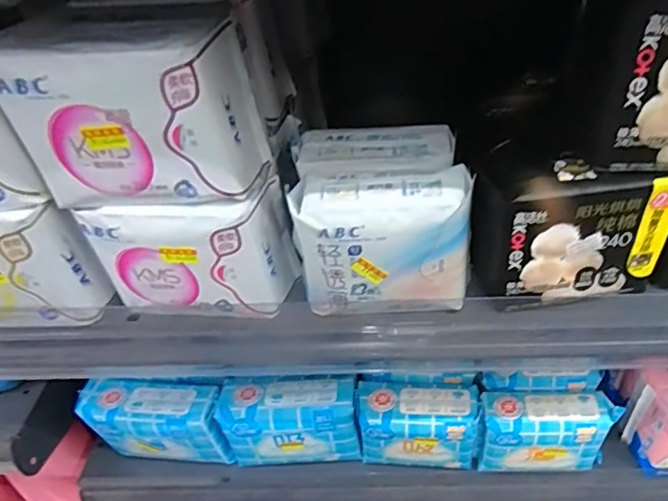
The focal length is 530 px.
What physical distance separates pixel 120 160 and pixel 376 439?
0.311 metres

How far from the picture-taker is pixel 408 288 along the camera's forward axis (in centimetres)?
32.7

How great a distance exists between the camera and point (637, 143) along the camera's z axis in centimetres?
27.0

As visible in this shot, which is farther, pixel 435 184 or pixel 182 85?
pixel 435 184

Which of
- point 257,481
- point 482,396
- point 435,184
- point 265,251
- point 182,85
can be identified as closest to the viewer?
point 182,85

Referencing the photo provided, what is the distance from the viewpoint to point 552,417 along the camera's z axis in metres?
0.426

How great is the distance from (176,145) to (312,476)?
1.186ft

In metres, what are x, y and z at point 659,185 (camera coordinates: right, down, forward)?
(0.179, -0.035, 0.275)

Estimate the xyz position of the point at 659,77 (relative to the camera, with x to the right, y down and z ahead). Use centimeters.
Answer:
(15.7, -8.2, 24.9)

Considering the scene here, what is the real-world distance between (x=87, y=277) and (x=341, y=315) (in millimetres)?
166

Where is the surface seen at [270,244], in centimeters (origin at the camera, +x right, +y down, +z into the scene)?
(-3.7, -0.1, 34.2)

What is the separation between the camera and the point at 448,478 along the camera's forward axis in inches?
19.04

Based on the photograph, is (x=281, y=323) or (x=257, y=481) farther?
(x=257, y=481)

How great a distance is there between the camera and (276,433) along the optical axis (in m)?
0.480

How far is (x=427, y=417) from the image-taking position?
1.461 ft

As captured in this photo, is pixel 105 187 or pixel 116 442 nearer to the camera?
pixel 105 187

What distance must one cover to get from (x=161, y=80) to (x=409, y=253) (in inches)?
5.93

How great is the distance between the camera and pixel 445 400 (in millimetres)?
454

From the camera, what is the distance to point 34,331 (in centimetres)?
38.4

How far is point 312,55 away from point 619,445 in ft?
1.526

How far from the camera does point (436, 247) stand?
306 mm

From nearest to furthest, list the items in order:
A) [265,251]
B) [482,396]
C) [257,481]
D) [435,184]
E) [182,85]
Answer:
[182,85] < [435,184] < [265,251] < [482,396] < [257,481]

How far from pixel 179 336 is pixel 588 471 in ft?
1.289
